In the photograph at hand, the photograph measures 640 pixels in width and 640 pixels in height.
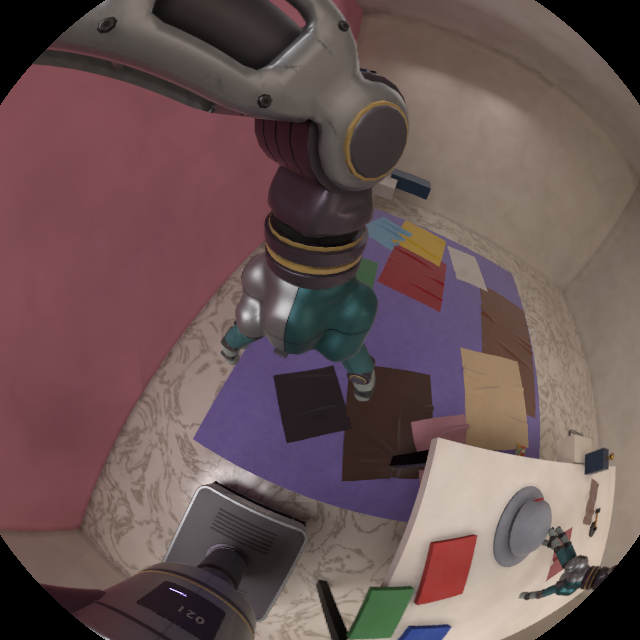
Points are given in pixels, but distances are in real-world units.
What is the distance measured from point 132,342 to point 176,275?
0.48 meters

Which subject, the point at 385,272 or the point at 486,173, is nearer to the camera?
the point at 385,272

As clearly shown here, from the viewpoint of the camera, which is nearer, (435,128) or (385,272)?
(385,272)

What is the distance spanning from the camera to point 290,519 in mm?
793

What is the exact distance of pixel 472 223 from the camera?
2933mm

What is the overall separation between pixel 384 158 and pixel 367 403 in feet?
3.72

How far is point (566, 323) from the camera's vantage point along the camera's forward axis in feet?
7.26

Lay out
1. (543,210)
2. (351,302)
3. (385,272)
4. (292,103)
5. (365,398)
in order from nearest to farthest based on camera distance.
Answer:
(292,103) → (351,302) → (365,398) → (385,272) → (543,210)

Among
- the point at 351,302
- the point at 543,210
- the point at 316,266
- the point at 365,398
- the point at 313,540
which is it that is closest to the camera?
the point at 316,266

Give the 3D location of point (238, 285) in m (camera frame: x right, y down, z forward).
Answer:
(-0.654, -0.277, 1.774)

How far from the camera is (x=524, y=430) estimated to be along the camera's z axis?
3.364 feet

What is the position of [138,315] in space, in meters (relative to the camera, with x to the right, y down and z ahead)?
(-0.991, -0.025, 0.999)

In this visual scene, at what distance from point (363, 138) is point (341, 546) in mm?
1513

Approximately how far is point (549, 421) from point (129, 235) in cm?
344.6

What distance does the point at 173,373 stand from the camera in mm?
1288

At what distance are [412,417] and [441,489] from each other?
1.937 feet

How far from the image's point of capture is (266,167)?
158.0cm

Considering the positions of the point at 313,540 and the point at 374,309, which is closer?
the point at 374,309

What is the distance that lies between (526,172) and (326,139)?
13.117 ft

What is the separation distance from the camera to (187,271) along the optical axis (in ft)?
4.23

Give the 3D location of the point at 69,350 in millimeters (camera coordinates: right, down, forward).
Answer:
(-1107, 135, 587)

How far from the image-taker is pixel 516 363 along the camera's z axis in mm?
1336

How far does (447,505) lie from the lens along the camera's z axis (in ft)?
1.50
